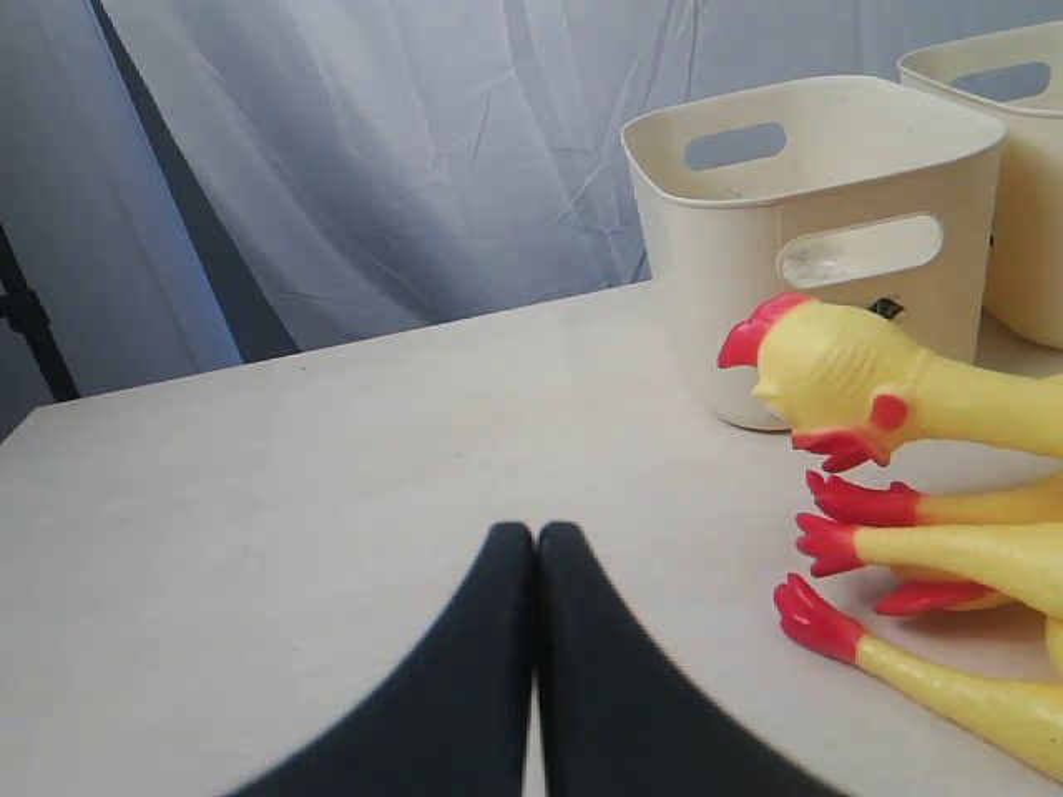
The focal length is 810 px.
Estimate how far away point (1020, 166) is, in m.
0.44
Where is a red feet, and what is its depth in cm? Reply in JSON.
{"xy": [814, 623], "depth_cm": 32.1}
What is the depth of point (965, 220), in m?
0.41
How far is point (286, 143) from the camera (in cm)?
84.0
